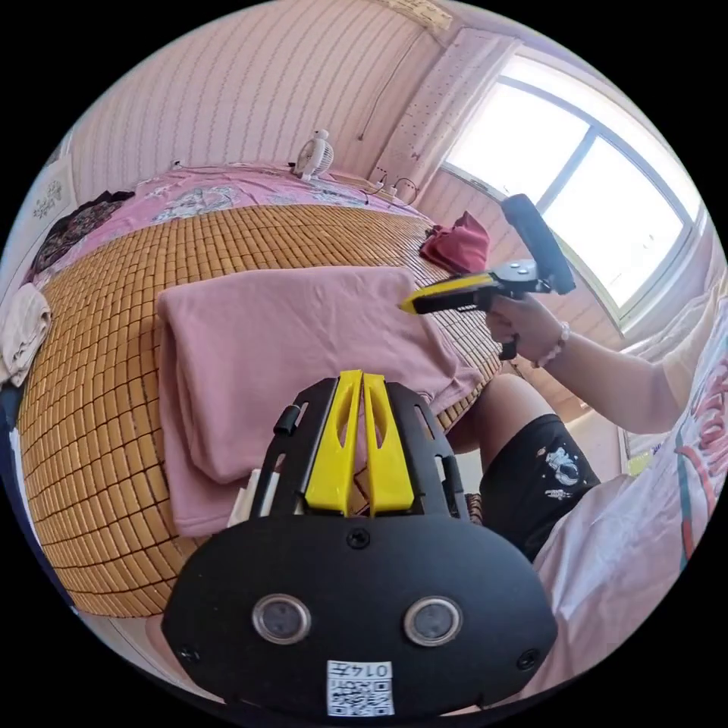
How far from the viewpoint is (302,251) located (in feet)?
1.51

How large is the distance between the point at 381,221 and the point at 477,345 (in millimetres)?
663

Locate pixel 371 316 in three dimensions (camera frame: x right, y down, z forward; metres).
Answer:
(0.008, -0.099, 0.376)

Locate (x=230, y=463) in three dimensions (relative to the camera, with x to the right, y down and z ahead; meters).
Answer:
(-0.144, 0.097, 0.186)

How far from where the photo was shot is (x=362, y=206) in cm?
81.4

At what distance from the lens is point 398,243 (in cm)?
68.1

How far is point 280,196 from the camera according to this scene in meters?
0.63

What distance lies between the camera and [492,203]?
3.659 feet

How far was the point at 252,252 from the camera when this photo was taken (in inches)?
15.89

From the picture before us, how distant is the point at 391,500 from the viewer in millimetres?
61

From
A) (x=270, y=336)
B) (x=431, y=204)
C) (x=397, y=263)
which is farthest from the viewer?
(x=431, y=204)

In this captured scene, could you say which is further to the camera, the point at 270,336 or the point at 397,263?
the point at 397,263

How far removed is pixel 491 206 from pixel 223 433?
6.308ft

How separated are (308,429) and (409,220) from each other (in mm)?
1191

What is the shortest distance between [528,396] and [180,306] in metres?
0.62

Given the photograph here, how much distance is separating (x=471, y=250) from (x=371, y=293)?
581mm

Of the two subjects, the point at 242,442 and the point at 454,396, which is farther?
the point at 454,396

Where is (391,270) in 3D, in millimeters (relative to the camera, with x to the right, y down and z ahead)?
(53, -214, 420)

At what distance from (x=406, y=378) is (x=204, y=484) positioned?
311 millimetres

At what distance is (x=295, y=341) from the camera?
0.29m

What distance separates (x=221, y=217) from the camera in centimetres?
44.9

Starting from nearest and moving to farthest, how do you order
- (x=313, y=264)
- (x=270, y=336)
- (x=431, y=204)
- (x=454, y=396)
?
(x=270, y=336)
(x=454, y=396)
(x=313, y=264)
(x=431, y=204)
